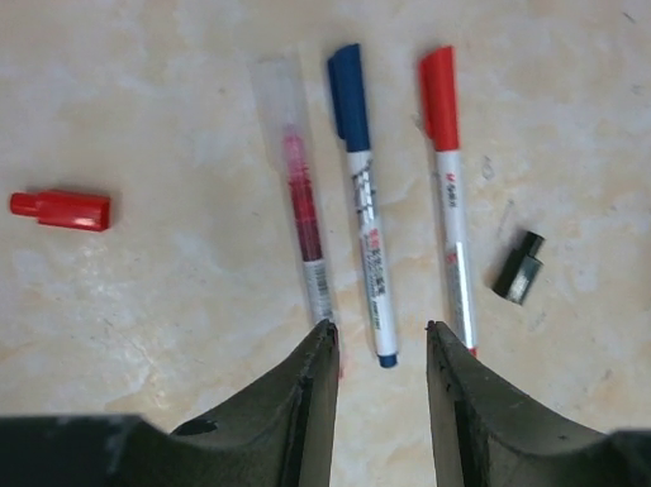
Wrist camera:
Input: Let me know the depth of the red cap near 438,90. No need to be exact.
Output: 20 centimetres
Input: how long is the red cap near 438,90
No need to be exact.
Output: 4 centimetres
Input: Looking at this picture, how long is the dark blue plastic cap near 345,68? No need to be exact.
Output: 4 centimetres
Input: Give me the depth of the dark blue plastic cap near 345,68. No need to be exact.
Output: 20 centimetres
